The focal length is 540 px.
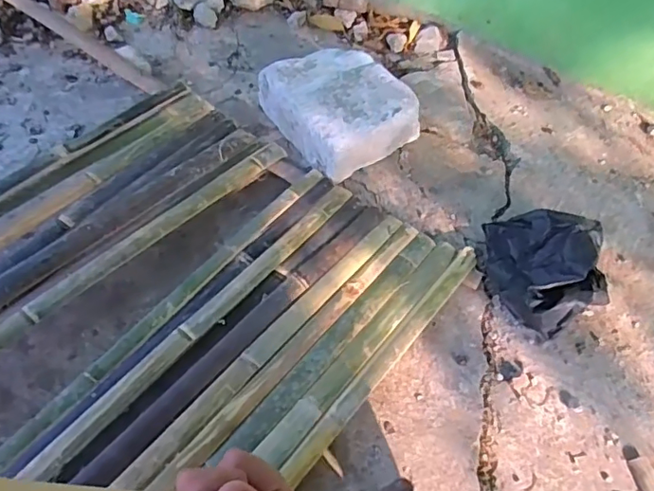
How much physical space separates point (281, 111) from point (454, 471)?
0.607 m

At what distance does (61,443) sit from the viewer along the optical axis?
0.582 metres

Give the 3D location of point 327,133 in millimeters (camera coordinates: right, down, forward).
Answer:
(1, -173, 829)

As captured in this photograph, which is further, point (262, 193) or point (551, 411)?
point (262, 193)

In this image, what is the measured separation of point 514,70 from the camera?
1.065m

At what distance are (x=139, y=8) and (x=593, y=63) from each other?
921 mm

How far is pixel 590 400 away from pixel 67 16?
115.1cm

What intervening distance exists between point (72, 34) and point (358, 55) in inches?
20.93

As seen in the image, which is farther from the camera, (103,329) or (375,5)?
(375,5)

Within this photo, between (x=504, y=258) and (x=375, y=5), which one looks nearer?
(x=504, y=258)

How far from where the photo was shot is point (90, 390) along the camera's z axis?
62.9 cm

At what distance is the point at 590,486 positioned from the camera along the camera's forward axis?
2.203 feet

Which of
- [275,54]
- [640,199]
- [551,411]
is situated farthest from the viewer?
[275,54]

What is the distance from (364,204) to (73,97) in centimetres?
59.4

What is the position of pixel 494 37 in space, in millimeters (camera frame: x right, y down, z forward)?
(331, -411, 1067)

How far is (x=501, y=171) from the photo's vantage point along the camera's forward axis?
3.058 ft

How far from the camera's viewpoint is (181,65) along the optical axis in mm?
1069

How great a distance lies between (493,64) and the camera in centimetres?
107.4

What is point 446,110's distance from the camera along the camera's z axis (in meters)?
1.015

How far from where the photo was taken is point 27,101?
3.261 ft

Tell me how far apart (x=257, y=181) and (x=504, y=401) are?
0.495 m

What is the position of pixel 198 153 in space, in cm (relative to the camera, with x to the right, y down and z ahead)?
(-20.5, -14.8, 86.2)

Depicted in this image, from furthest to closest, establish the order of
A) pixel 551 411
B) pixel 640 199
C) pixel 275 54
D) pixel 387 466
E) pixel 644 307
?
pixel 275 54 → pixel 640 199 → pixel 644 307 → pixel 551 411 → pixel 387 466
